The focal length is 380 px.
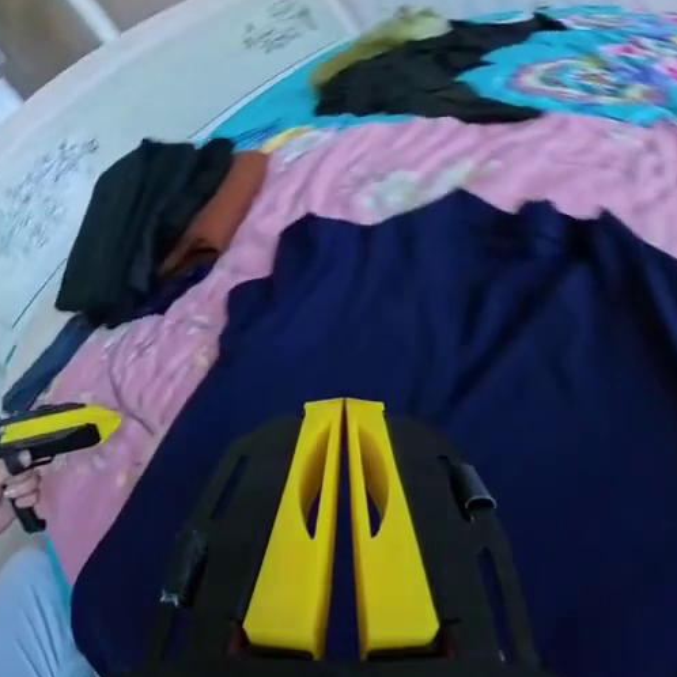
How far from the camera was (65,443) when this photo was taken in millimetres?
265

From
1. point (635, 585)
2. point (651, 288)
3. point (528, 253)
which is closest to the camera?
point (635, 585)

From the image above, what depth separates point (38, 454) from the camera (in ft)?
0.840

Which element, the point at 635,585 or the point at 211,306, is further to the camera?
the point at 211,306

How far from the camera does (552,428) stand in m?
0.193

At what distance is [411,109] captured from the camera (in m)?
0.635

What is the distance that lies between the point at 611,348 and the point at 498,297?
93 millimetres

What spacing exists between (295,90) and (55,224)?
0.838 meters

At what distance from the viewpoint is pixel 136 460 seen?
0.359m

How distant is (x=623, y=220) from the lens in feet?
0.948

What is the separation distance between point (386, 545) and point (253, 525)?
1.11 inches

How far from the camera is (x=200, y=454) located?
1.005 ft

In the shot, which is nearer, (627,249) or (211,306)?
(627,249)

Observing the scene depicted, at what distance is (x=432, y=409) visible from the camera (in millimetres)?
245

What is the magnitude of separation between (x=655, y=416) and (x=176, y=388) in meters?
0.429

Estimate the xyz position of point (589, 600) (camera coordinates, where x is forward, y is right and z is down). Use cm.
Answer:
(13.4, 12.6, 12.3)

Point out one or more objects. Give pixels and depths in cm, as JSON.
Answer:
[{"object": "shirt", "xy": [530, 415], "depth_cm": 20.5}]

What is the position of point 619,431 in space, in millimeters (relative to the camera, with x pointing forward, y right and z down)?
(181, 162, 47)
